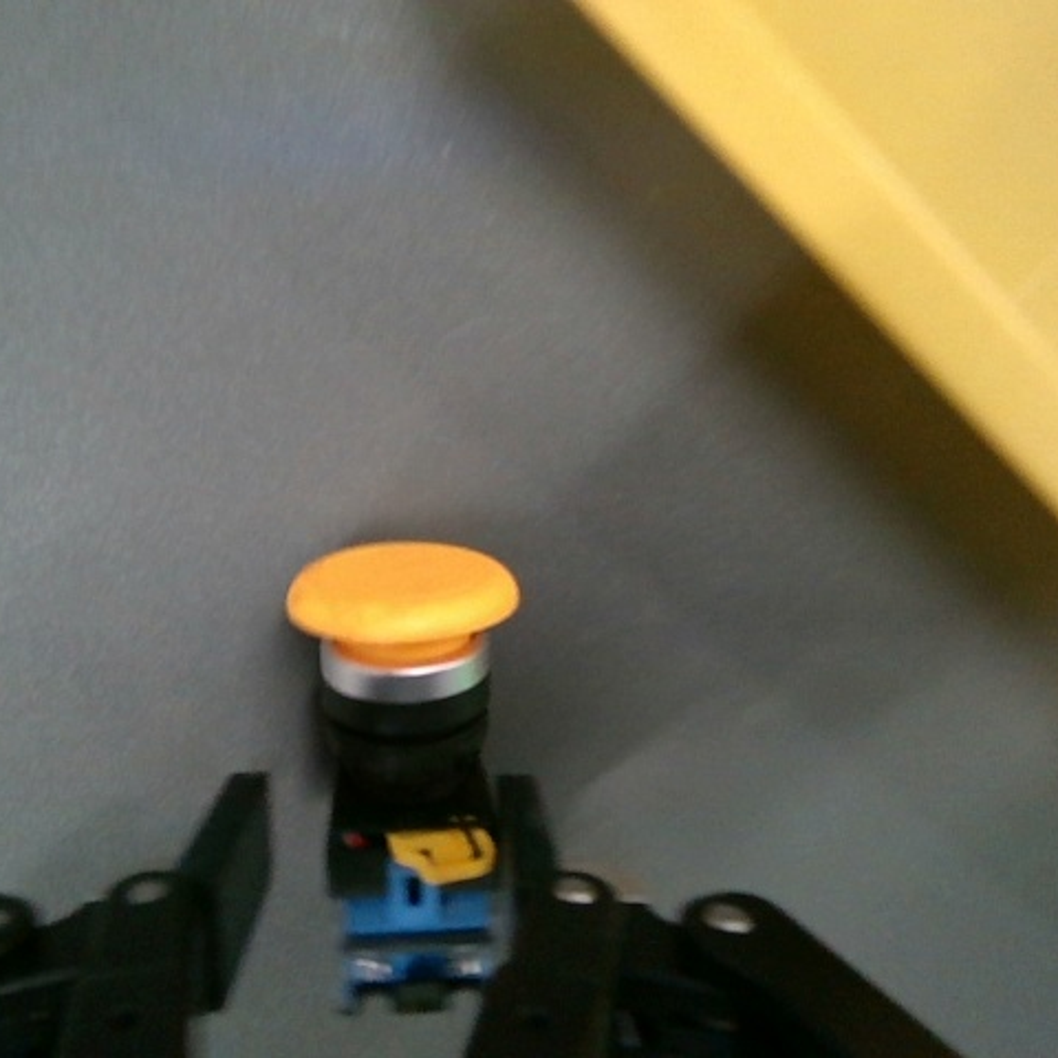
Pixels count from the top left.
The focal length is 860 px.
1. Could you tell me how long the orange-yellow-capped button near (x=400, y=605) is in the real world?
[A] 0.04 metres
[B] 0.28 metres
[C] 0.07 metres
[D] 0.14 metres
A
